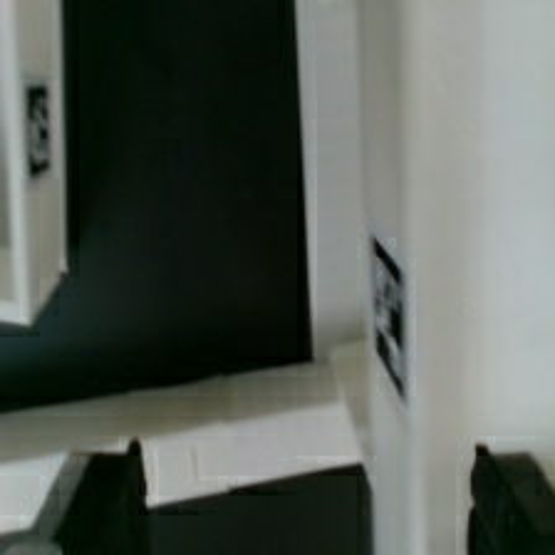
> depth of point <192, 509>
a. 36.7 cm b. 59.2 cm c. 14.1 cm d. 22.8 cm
d
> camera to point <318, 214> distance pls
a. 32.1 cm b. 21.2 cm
b
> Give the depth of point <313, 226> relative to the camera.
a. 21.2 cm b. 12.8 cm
a
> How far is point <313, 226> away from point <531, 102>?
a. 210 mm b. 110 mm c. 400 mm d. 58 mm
b
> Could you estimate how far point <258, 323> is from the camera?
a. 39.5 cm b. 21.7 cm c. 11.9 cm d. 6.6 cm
b
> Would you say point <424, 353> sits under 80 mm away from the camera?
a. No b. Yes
a
